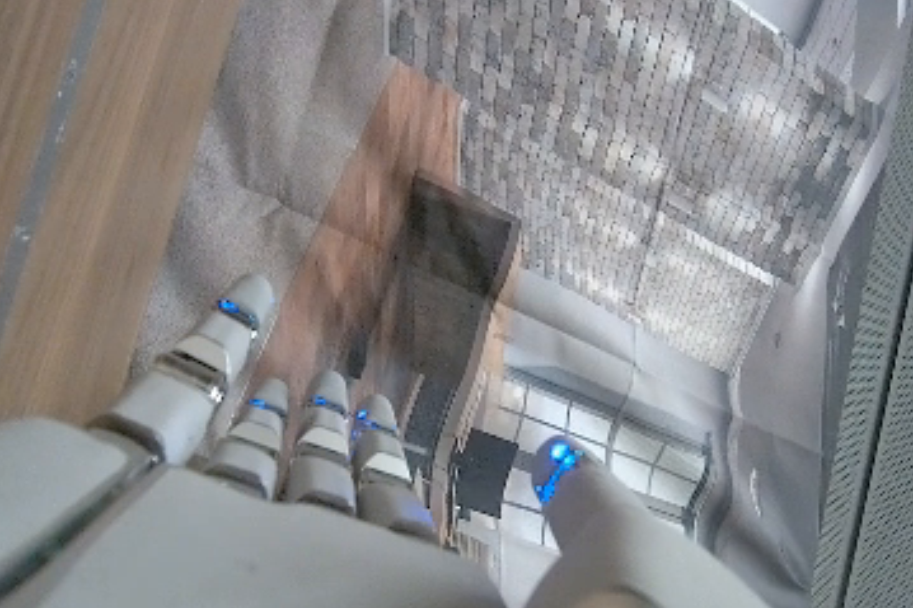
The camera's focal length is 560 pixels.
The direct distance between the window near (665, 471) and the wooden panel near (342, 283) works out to 0.422 m.
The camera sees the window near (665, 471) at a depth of 0.659 m.
